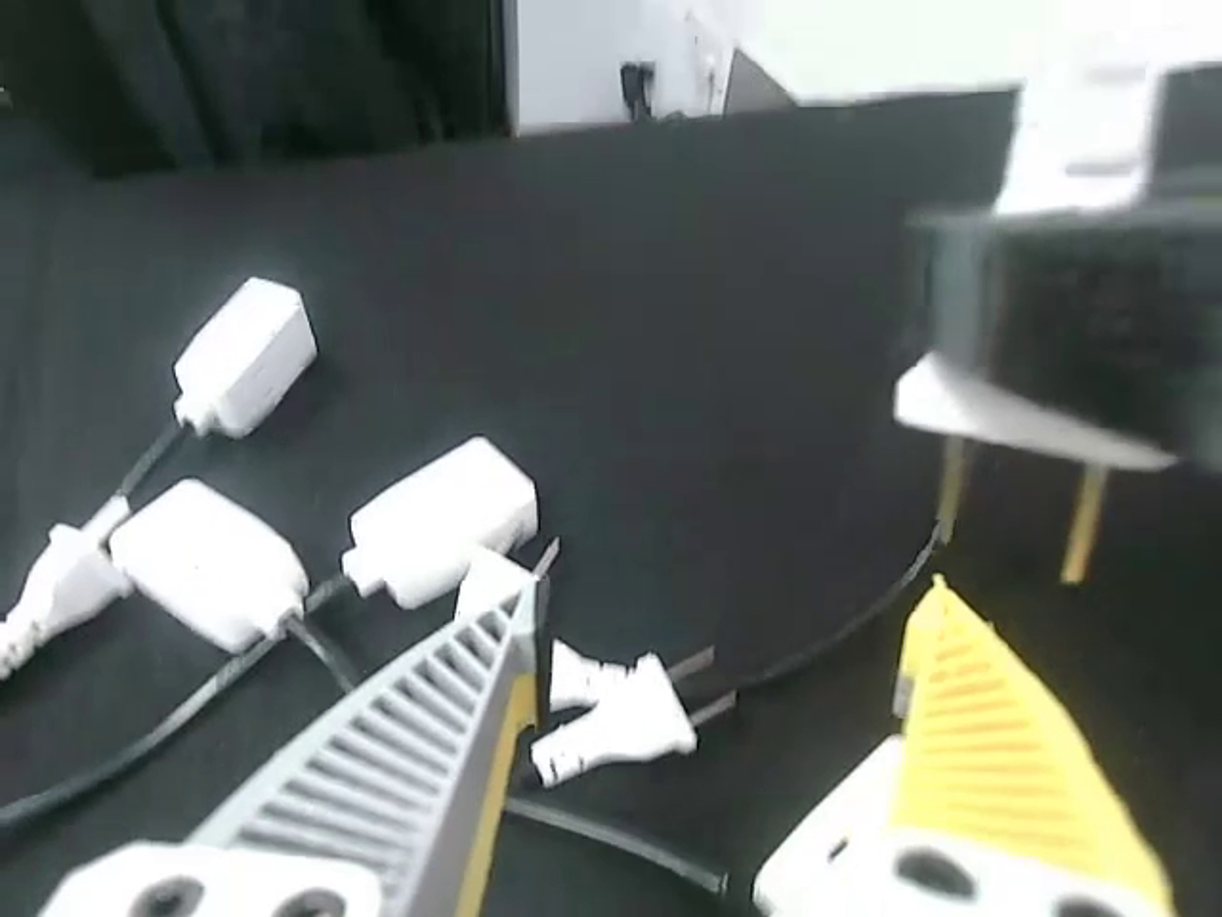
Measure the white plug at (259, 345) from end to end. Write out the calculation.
Actual size ~ 5.6 cm
Edges: (186, 424), (300, 301)
Size in the image = sqrt((300 - 186)**2 + (424 - 301)**2) = 168 px
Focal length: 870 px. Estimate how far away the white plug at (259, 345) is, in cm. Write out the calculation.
Depth = focal length * actual size / size in the image = 870 * 5.6 / 168 = 29.0 cm
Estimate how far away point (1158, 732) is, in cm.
23.6
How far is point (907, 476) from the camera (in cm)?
29.3
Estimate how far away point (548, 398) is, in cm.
30.9
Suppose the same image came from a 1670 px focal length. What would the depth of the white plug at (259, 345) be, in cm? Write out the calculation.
Depth = focal length * actual size / size in the image = 1670 * 5.6 / 168 = 55.7 cm
